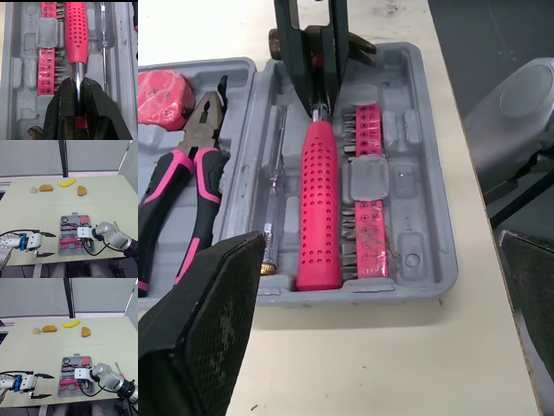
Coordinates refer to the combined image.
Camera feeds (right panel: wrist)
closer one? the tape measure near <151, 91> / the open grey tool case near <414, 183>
open grey tool case
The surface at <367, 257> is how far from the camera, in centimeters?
18.2
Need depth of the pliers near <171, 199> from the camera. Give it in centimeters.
22.2
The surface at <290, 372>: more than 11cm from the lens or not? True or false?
true
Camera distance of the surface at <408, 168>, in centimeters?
21.6
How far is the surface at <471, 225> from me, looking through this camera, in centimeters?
20.0
